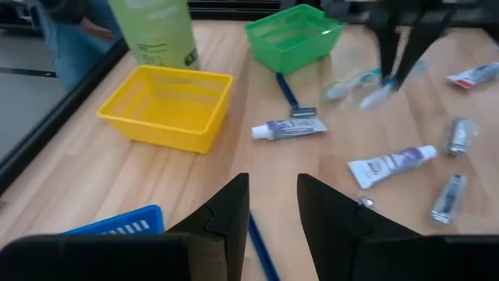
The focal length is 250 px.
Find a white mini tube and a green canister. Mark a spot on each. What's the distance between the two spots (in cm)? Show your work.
White mini tube: at (283, 129), depth ≈ 33.2 cm
Green canister: at (153, 19), depth ≈ 35.2 cm
Offset across the image ≈ 23.8 cm
Depth offset = 35.2 - 33.2 = 2.0 cm
Straight-line distance = sqrt(offset across the image^2 + depth offset^2) = sqrt(23.8^2 + 2.0^2) = 23.9 cm
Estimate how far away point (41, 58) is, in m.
2.16
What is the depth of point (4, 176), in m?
0.31
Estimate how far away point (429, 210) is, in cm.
27.3
